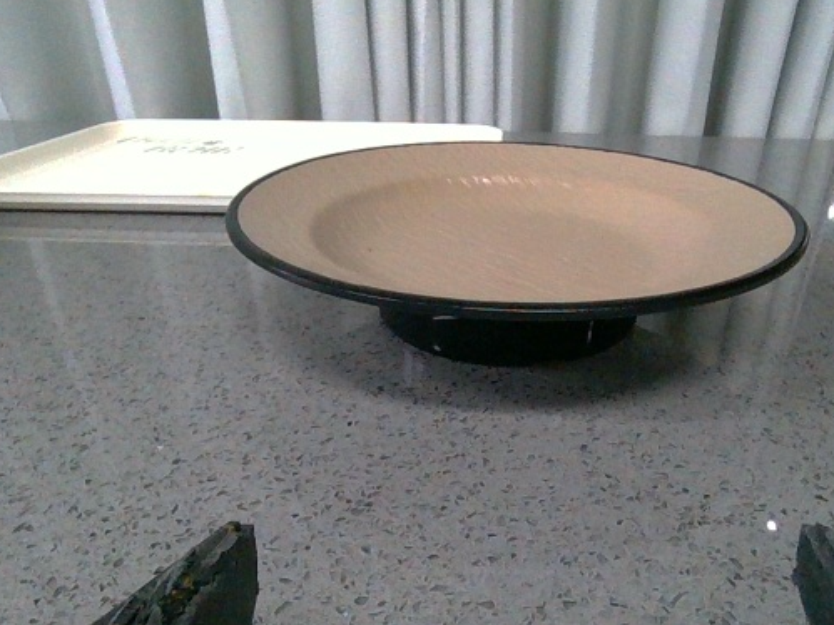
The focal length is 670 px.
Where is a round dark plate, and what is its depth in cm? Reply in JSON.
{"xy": [517, 219], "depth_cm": 33.3}
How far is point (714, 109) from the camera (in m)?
0.711
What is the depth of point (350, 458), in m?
0.203
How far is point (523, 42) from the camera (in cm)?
66.0
